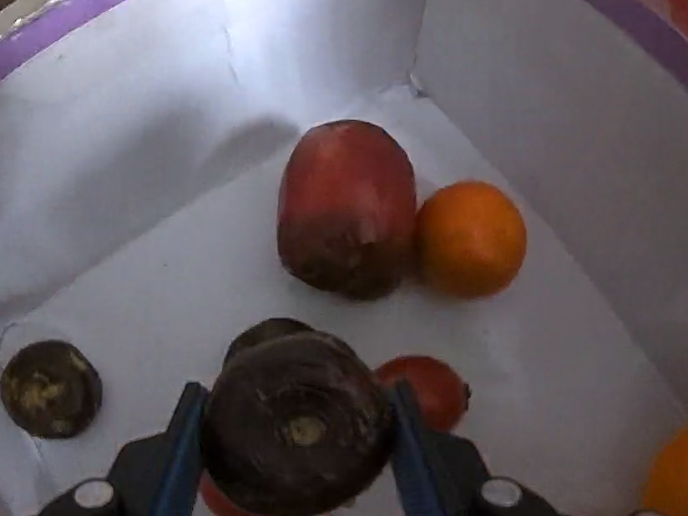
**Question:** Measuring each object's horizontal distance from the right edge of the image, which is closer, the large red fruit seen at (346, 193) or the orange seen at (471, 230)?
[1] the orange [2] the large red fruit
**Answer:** [1]

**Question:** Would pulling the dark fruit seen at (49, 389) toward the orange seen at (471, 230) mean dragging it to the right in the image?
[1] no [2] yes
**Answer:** [2]

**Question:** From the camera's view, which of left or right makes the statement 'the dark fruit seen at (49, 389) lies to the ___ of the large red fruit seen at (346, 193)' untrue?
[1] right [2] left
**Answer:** [1]

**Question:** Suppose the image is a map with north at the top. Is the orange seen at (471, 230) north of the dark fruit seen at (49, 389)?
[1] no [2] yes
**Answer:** [2]

